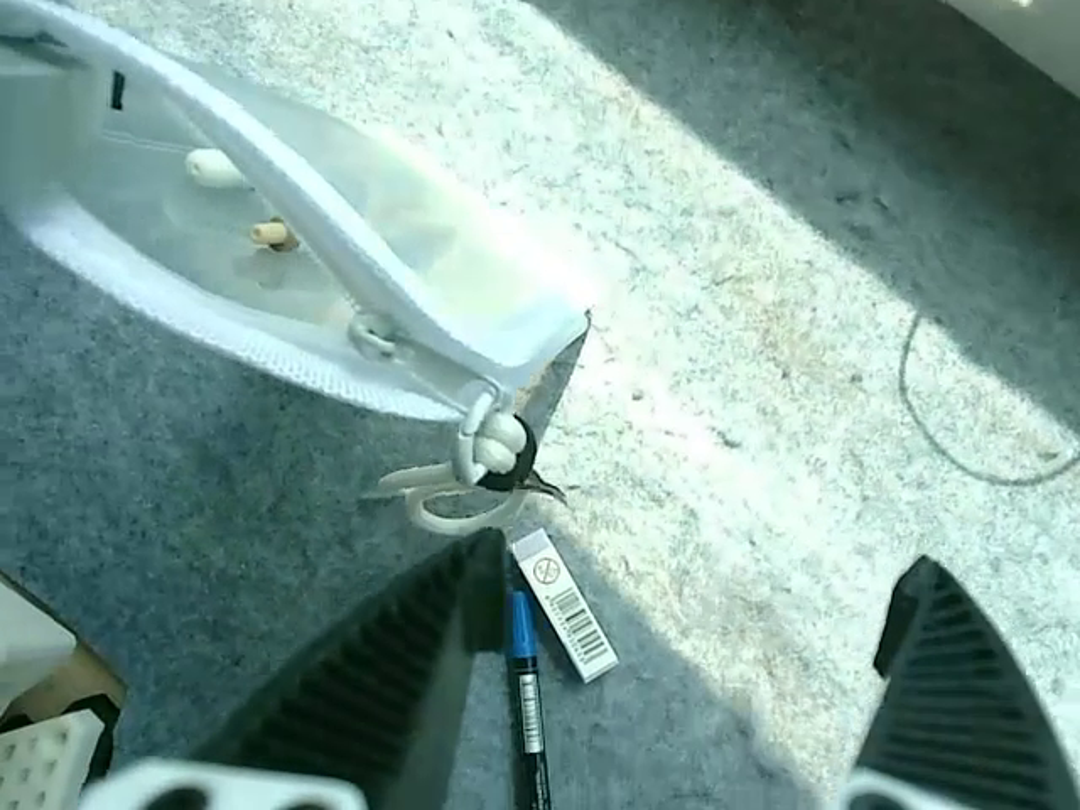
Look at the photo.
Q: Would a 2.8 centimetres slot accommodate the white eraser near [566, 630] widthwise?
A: Yes
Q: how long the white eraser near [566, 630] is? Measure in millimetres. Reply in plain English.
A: A ruler laid along the white eraser near [566, 630] would read about 59 millimetres.
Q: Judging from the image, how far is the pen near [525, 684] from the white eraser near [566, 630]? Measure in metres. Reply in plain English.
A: In the real scene, the pen near [525, 684] and the white eraser near [566, 630] are separated by 0.025 metres, point to point.
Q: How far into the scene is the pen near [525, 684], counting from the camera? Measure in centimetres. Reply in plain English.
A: Seen from the camera, the pen near [525, 684] lies at a depth of 28.7 centimetres.
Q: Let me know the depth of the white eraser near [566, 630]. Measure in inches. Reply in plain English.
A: Measured from the camera, the white eraser near [566, 630] is 11.3 inches away.
